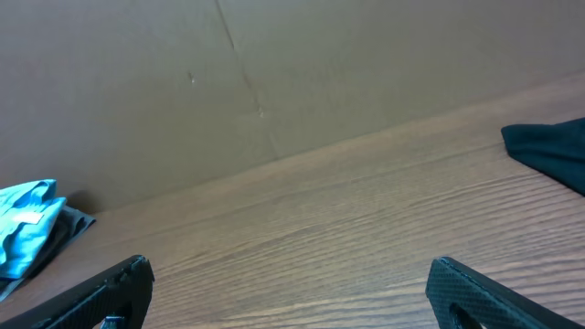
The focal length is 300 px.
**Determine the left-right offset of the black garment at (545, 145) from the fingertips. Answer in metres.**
right 0.32

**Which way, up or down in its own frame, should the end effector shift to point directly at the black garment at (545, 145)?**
down

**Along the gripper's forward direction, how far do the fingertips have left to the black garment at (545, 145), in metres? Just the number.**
0.27

